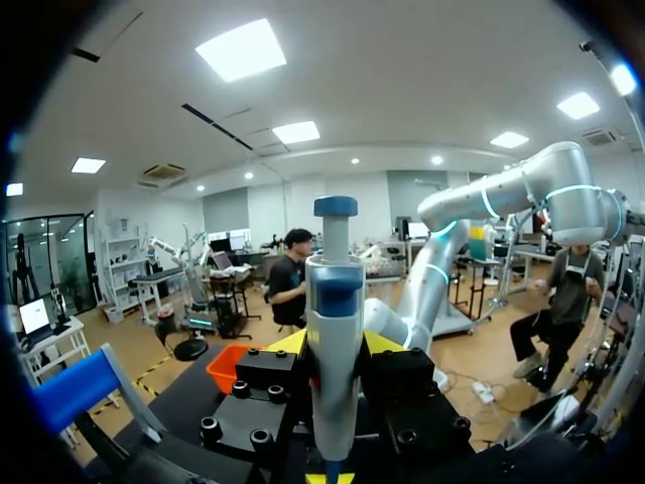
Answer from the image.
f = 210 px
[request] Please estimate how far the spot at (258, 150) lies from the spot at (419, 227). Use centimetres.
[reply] The estimated distance from the spot at (419, 227) to the spot at (258, 150) is 397.8 centimetres.
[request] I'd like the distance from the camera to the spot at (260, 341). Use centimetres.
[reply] Along the camera's viewing axis, the spot at (260, 341) is 217.5 centimetres out.
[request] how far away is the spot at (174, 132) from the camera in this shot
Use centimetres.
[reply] The distance from the camera to the spot at (174, 132) is 183.8 centimetres.
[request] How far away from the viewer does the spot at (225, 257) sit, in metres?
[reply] The depth of the spot at (225, 257) is 2.571 metres.
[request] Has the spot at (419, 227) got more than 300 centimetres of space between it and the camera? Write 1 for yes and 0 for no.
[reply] 1
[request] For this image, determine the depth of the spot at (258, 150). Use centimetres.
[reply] The camera sees the spot at (258, 150) at a depth of 326.4 centimetres.
